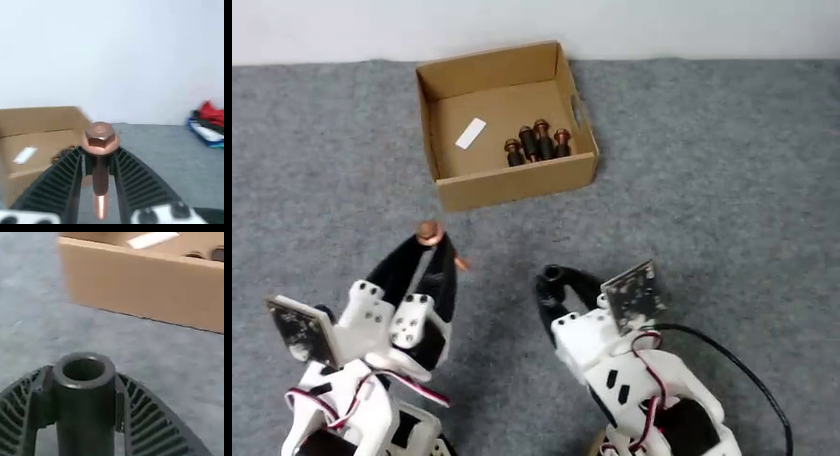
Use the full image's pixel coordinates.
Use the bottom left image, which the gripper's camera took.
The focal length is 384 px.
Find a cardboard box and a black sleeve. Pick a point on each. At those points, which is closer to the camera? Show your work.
Cardboard box: at (183, 294), depth ≈ 29.6 cm
Black sleeve: at (85, 419), depth ≈ 12.3 cm
Depths: 12.3 < 29.6
Closer: black sleeve
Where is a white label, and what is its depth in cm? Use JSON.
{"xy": [153, 238], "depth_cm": 40.7}
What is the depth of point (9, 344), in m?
0.32
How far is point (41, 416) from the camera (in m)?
0.12
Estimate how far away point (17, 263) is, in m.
0.39
